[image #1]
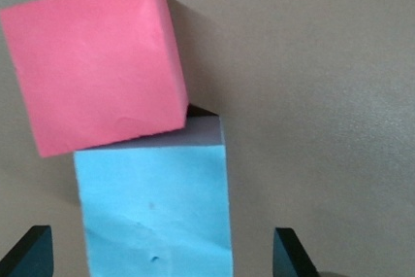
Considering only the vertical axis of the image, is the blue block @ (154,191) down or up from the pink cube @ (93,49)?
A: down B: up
A

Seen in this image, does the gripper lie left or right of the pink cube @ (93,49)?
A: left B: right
B

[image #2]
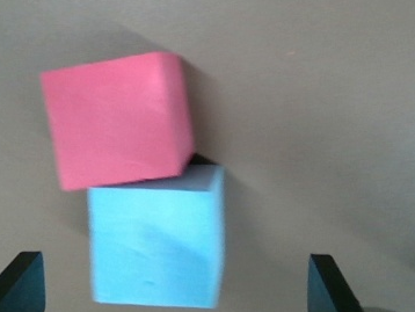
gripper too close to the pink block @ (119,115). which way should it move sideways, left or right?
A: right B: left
A

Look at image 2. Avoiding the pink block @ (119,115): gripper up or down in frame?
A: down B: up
A

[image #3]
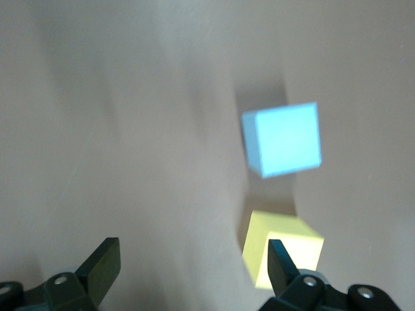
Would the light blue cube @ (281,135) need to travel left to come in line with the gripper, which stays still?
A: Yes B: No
A

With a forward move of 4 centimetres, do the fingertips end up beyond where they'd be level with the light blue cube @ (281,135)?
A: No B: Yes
A

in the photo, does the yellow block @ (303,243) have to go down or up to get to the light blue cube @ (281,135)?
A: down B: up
B

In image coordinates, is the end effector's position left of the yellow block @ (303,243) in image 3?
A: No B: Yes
B

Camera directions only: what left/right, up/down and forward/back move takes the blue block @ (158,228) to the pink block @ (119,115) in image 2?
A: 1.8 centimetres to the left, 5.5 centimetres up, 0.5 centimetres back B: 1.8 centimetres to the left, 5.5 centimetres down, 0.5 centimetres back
A

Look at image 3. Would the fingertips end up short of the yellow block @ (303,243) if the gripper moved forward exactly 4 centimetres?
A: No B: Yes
B

